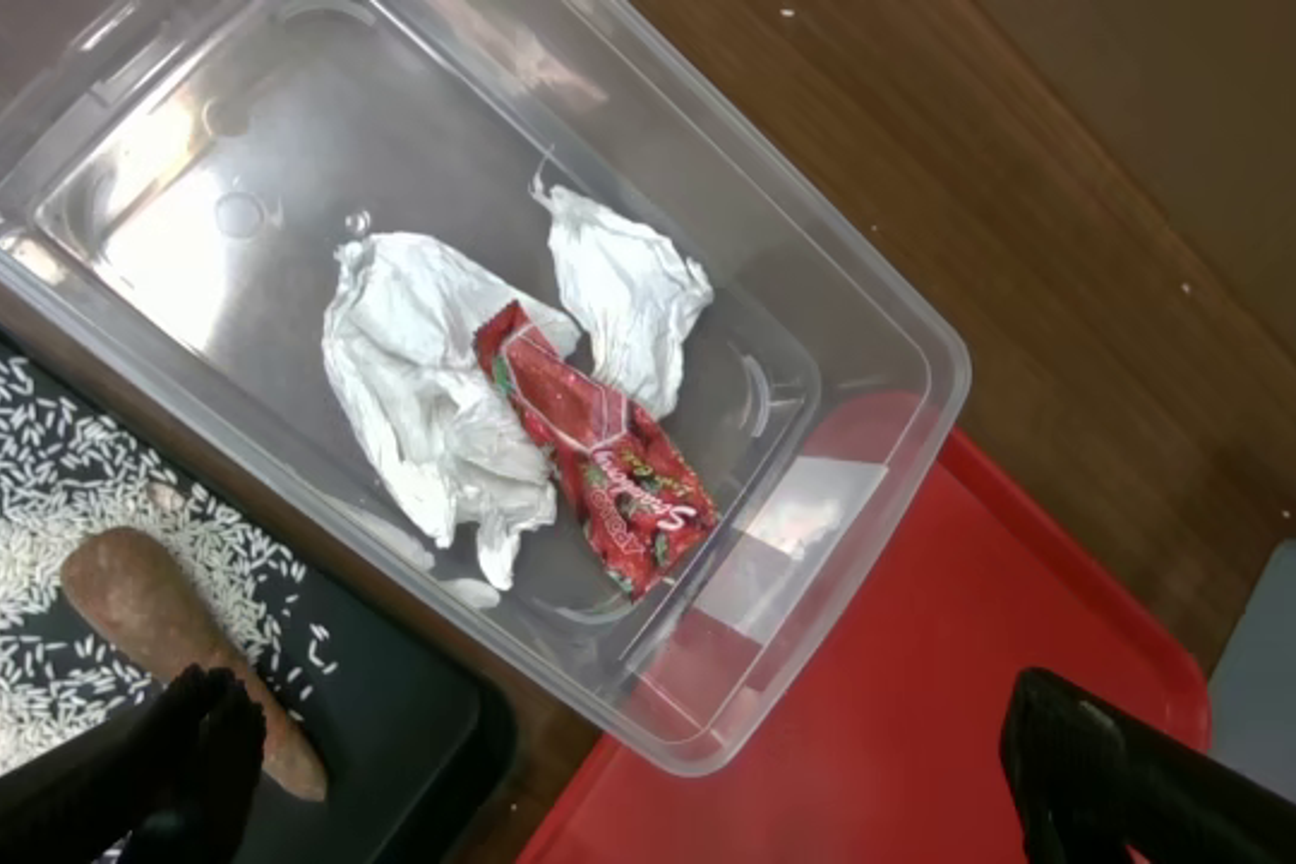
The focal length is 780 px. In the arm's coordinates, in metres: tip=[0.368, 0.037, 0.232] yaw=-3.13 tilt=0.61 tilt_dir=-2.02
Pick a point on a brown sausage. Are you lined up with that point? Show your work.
Brown sausage: pixel (128, 586)
Where the gripper would land, going straight down: (456, 561)
Gap right in the image ≈ -0.113 m
Gap up in the image ≈ -0.006 m
Image right, in the arm's axes = (cos(yaw), sin(yaw)) = (cos(-3.13), sin(-3.13)) = (-1.000, -0.012)
Image up, in the arm's axes = (-sin(yaw), cos(yaw)) = (0.012, -1.000)
Move = gap right * image right + gap up * image up = -0.113 * (-1.000, -0.012) + (-0.006) * (0.012, -1.000) = (0.113, 0.007) m
New position = tip + move = (0.368, 0.037) + (0.113, 0.007) = (0.481, 0.044) m
Distance to move = sqrt(0.113^2 + 0.007^2) = 0.113 m
Lined up (within 0.02 m)? 0.113 >= 0.02, so no
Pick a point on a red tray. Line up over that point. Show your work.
Red tray: pixel (862, 781)
Where the gripper would land, going straight down: (456, 561)
Gap right in the image ≈ 0.198 m
Gap up in the image ≈ -0.110 m
Image right, in the arm's axes = (cos(yaw), sin(yaw)) = (cos(-3.13), sin(-3.13)) = (-1.000, -0.012)
Image up, in the arm's axes = (-sin(yaw), cos(yaw)) = (0.012, -1.000)
Move = gap right * image right + gap up * image up = 0.198 * (-1.000, -0.012) + (-0.110) * (0.012, -1.000) = (-0.199, 0.108) m
New position = tip + move = (0.368, 0.037) + (-0.199, 0.108) = (0.169, 0.145) m
Distance to move = sqrt((-0.199)^2 + 0.108^2) = 0.226 m
Lined up before the move (within 0.02 m)? 0.226 >= 0.02, so no
